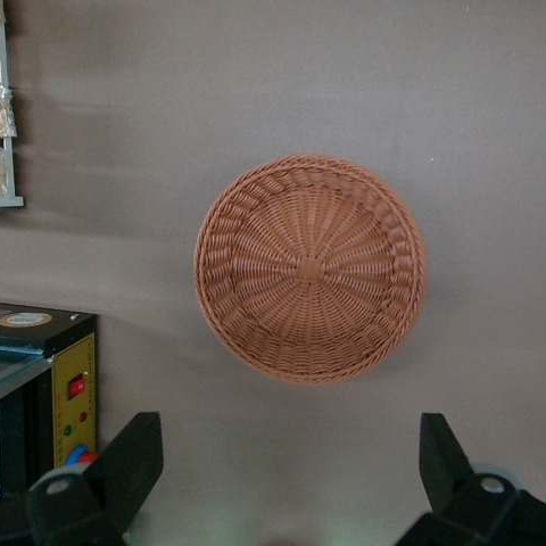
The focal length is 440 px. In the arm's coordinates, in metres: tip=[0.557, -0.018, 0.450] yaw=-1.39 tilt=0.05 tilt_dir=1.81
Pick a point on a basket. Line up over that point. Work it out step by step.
Basket: pixel (309, 253)
Spot straight below the gripper: (332, 263)
Offset right in the picture ≈ -0.030 m
Offset up in the picture ≈ 0.014 m
Picture right, in the arm's axes = (cos(yaw), sin(yaw)) = (cos(-1.39), sin(-1.39)) = (0.180, -0.984)
Picture up, in the arm's axes = (-sin(yaw), cos(yaw)) = (0.984, 0.180)
Move = offset right × picture right + offset up × picture up = -0.030 × (0.180, -0.984) + 0.014 × (0.984, 0.180) = (0.008, 0.032) m
Goal = tip + move = (0.557, -0.018) + (0.008, 0.032) = (0.565, 0.014) m
Length of the move = √(0.008² + 0.032²) = 0.033 m
Lined up before the move (within 0.02 m)? 0.033 ≥ 0.02, so no
